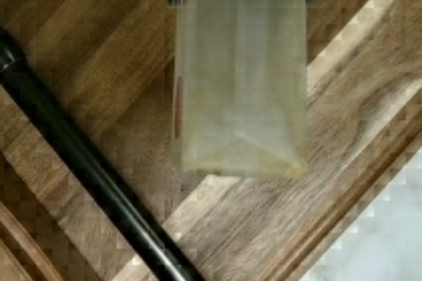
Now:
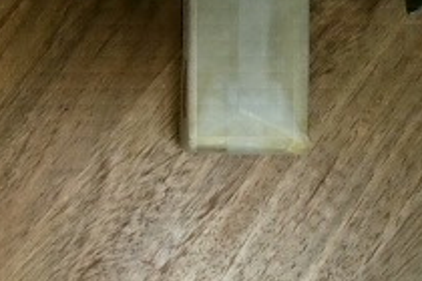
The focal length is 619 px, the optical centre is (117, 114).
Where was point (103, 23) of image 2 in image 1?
out of view
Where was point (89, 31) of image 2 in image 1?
out of view
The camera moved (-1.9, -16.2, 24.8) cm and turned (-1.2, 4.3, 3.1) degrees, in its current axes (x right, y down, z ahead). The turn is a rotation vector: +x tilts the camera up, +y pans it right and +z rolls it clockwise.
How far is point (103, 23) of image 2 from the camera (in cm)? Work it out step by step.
Match in image 1: out of view, so can't triangulate
Estimated depth ≈ 20.0 cm
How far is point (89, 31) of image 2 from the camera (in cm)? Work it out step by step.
Match in image 1: out of view, so can't triangulate
Estimated depth ≈ 20.0 cm
